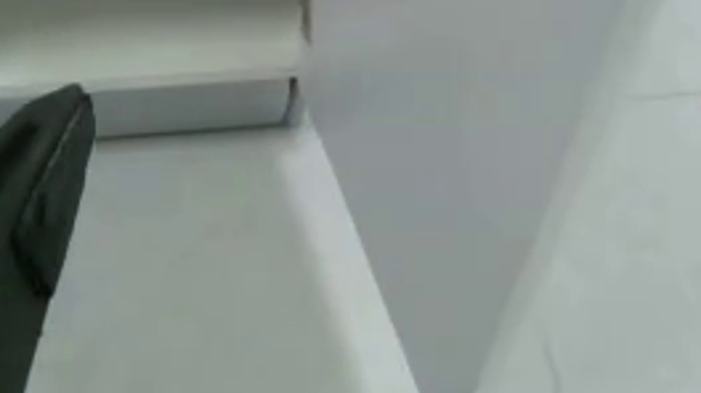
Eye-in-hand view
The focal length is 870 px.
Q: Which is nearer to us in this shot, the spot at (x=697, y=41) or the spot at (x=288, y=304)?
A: The spot at (x=288, y=304).
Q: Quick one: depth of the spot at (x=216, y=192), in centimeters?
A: 87.1cm.
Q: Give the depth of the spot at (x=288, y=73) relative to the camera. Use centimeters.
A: 82.1cm.
